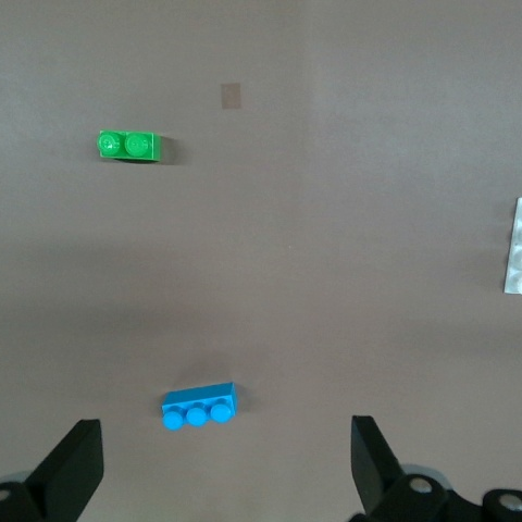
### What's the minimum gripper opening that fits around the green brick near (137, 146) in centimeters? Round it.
3

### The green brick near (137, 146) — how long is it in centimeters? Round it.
7

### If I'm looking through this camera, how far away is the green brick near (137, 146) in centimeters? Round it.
48

